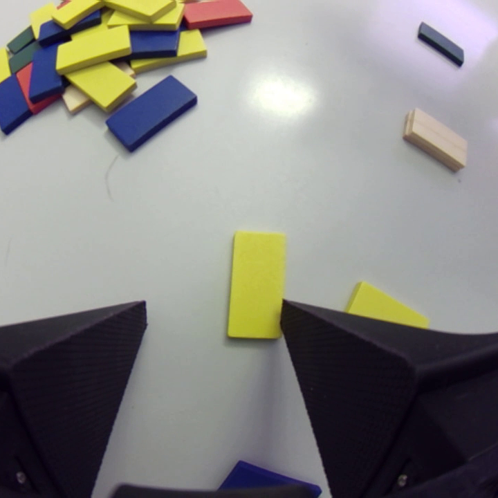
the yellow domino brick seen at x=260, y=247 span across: 0.021 m
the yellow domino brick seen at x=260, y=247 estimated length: 0.042 m
